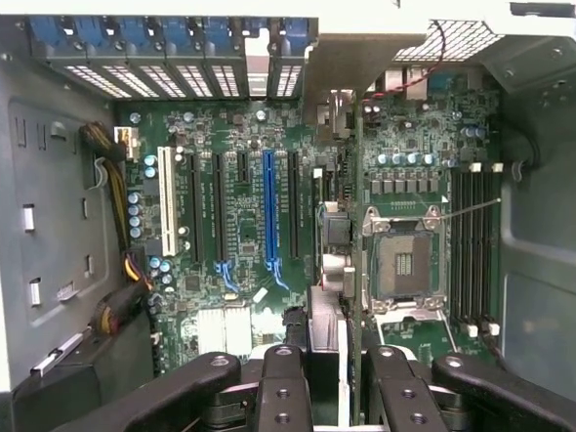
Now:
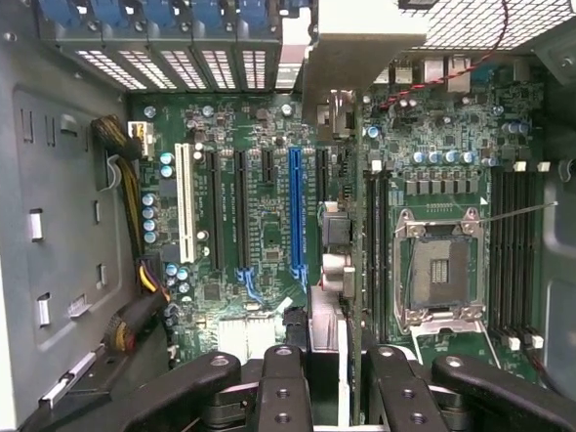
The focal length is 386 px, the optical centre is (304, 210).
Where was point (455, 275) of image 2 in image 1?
[418, 267]
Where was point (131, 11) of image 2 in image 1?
[111, 32]
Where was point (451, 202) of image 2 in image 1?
[414, 200]
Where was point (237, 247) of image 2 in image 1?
[216, 242]
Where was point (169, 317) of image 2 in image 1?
[153, 305]
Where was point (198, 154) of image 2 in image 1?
[179, 157]
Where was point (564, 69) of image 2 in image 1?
[508, 80]
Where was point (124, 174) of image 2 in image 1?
[110, 174]
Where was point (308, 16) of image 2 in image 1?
[267, 35]
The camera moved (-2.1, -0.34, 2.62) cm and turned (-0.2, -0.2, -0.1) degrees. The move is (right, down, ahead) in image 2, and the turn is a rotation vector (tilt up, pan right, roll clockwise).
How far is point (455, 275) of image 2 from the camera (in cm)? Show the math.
Same point in image 1: (418, 267)
Lens distortion: small
Without the rotation = (418, 267) rotated by (0.2, 0.2, 0.1) degrees = (419, 266)
Parallax in x = 419 - 455 = -36 px
Pixels from centre = 419 - 304 = 115 px
Depth = (focal length * move right - pixels from centre * move ahead) / parallax = (386 * (-2.1) - 115 * 2.62) / (-36) = (-810.6 - 301.3) / (-36) = -1111.9 / (-36) = 30.9 cm
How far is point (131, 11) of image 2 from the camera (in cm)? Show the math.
Same point in image 1: (111, 32)
Lens distortion: small
Without the rotation = (111, 32) rotated by (0.2, 0.2, 0.1) degrees = (113, 30)
Parallax in y = 30 - 11 = 19 px
Pixels from centre = 30 - 210 = -180 px
Depth = (focal length * move down - pixels from centre * move ahead) / parallax = (386 * (-0.34) - (-180) * 2.62) / 19 = (-131.24 - (-471.6)) / 19 = 340.36 / 19 = 17.9 cm
